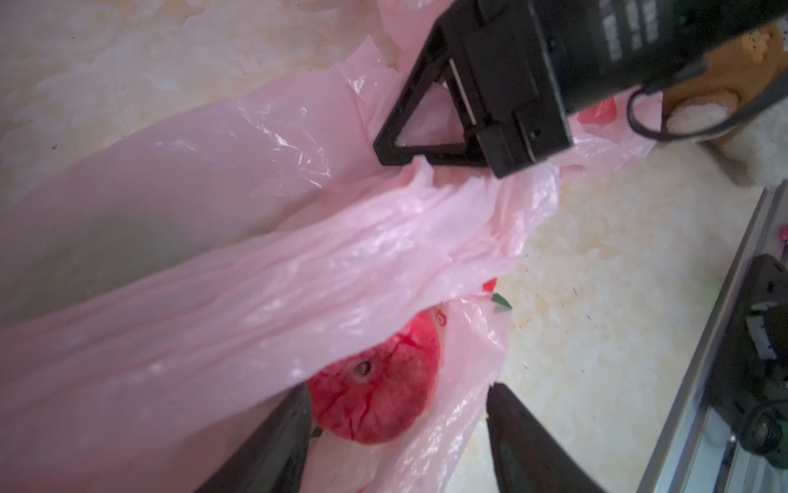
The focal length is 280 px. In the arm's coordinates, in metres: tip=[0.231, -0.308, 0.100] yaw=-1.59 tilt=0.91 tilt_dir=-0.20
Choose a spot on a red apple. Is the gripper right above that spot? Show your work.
Red apple: at (374, 392)
Going straight down, the gripper lands at: (380, 394)
Error right in the picture ≈ -0.002 m
Error up in the picture ≈ 0.000 m
Picture right, in the arm's axes = (cos(yaw), sin(yaw)) = (cos(-1.59), sin(-1.59)) = (-0.019, -1.000)
Picture up, in the arm's axes = (-sin(yaw), cos(yaw)) = (1.000, -0.019)
Move = error right × picture right + error up × picture up = -0.002 × (-0.019, -1.000) + 0.000 × (1.000, -0.019) = (0.000, 0.002) m
Target = tip + move = (0.231, -0.308) + (0.000, 0.002) = (0.231, -0.306) m
Distance to move = √(0.000² + 0.002²) = 0.002 m
Lined up (within 0.02 m)? 0.002 < 0.02, so yes
